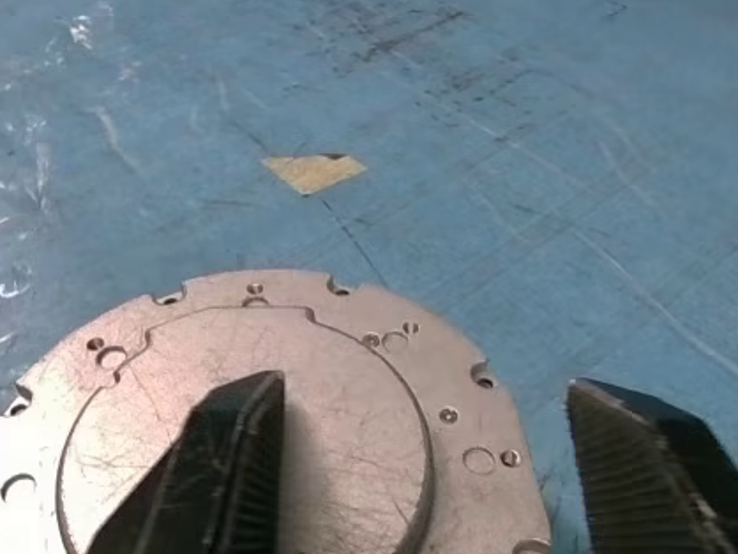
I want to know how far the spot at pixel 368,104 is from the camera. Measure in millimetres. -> 264 mm
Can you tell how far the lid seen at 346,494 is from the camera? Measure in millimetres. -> 96 mm
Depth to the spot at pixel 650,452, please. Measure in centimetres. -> 8.0 cm
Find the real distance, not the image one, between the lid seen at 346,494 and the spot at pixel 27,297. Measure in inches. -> 5.6 in
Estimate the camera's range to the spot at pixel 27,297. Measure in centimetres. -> 19.9 cm
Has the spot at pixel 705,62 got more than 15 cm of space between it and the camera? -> Yep
